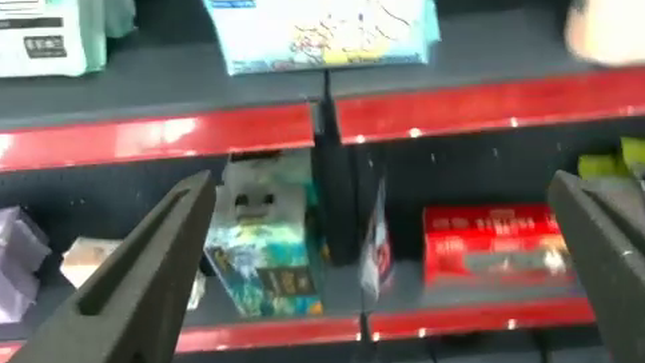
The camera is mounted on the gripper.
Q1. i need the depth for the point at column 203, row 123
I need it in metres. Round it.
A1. 0.42 metres

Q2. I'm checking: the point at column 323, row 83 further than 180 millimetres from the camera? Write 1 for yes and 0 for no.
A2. 1

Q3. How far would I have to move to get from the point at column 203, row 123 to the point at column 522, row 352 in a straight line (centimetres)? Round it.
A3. 92 centimetres

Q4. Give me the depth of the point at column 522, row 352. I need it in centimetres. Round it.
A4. 98 centimetres

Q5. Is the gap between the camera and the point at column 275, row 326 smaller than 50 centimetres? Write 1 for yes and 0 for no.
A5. 0

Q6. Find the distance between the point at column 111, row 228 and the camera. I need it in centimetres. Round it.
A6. 90 centimetres

